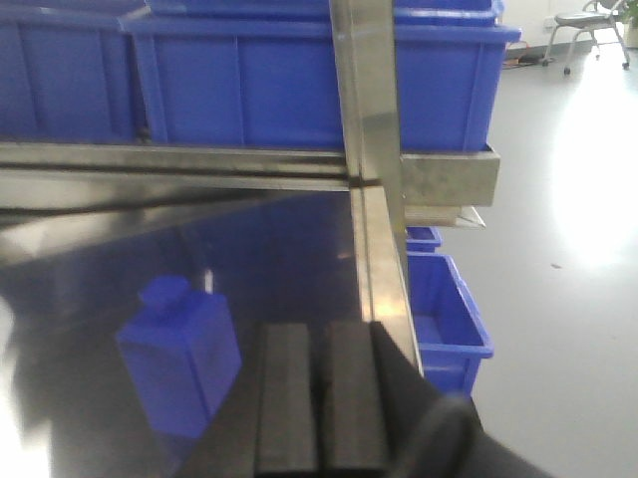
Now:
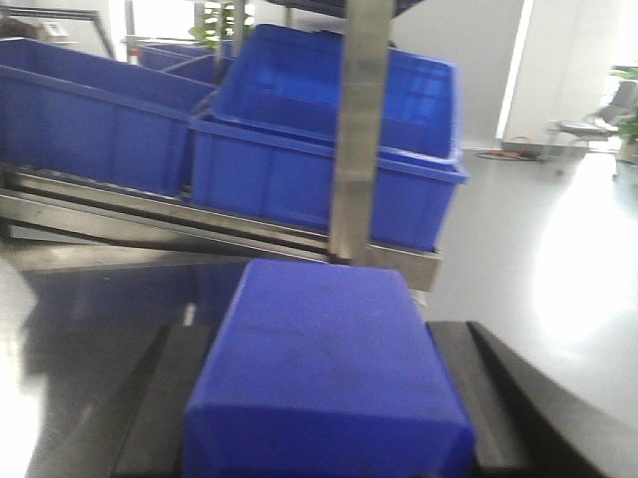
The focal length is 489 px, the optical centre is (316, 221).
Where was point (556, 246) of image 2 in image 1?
[581, 147]
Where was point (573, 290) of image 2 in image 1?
[610, 189]
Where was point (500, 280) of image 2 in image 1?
[529, 193]
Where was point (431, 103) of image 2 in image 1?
out of view
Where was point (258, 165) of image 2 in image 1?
[229, 71]
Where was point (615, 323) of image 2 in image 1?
out of view
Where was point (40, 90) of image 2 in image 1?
out of view
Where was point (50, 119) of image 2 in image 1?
out of view
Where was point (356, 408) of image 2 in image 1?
out of view
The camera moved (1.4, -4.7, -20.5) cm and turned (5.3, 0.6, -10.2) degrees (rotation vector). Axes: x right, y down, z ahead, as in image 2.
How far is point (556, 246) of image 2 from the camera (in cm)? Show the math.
In image 1: (581, 147)
Lens distortion: small
Corrected for the turn = (581, 147) rotated by (-5.3, -0.6, 10.2) degrees = (578, 240)
Disparity in x = 578 - 556 = 22 px
Pixels from centre = 578 - 316 = 262 px
Depth = (focal length * move right - pixels from centre * move ahead) / disparity = (489 * 1.4 - 262 * (-20.5)) / 22 = (684.6 - (-5371)) / 22 = 6055.6 / 22 = 275.3 cm
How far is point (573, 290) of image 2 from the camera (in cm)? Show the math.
In image 1: (610, 189)
Lens distortion: small
Corrected for the turn = (610, 189) rotated by (-5.3, -0.6, 10.2) degrees = (601, 286)
Disparity in x = 601 - 573 = 28 px
Pixels from centre = 601 - 316 = 285 px
Depth = (focal length * move right - pixels from centre * move ahead) / disparity = (489 * 1.4 - 285 * (-20.5)) / 28 = (684.6 - (-5842.5)) / 28 = 6527.1 / 28 = 233.1 cm
